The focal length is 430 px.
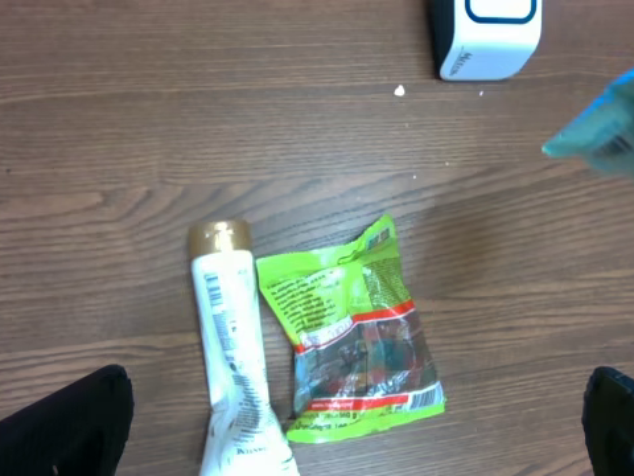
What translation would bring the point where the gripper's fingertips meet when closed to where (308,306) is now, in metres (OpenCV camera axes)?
(-0.013, 0.018, 0.237)

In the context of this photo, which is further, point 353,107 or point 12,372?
point 353,107

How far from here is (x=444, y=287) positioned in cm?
39.3

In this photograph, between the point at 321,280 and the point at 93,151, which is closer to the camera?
the point at 321,280

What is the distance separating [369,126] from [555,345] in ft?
0.914

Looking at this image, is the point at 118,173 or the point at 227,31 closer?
the point at 118,173

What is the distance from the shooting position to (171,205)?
37.8 centimetres

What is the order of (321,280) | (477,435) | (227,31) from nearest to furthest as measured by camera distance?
(321,280)
(477,435)
(227,31)

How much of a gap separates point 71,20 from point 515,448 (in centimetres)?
55.3

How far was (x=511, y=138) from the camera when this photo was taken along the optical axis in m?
0.430

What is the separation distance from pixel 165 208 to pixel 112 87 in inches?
4.66

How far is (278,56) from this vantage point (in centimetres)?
41.5

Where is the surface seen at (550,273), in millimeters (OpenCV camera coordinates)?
(232, 35, 408)

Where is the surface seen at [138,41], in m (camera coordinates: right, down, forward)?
(-0.161, -0.178, 0.401)

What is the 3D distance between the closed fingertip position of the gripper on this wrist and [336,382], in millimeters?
257

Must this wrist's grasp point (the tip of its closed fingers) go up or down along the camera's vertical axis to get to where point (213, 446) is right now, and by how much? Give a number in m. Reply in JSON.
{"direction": "down", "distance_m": 0.121}

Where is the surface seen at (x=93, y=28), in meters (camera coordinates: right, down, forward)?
(-0.199, -0.187, 0.398)

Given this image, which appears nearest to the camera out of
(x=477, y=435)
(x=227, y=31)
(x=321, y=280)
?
(x=321, y=280)

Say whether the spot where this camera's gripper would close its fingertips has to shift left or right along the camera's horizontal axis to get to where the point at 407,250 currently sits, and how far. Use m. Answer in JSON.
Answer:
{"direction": "right", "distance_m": 0.078}

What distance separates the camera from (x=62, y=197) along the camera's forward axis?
0.369 metres

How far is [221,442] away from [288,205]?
19.8cm

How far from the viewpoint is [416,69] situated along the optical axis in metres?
0.430

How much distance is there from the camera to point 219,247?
1.098ft

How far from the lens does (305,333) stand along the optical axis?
0.340m

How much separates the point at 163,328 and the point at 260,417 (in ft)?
0.364

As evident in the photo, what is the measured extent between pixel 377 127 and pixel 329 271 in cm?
16.2

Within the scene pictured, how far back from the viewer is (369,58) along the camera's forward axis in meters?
0.426
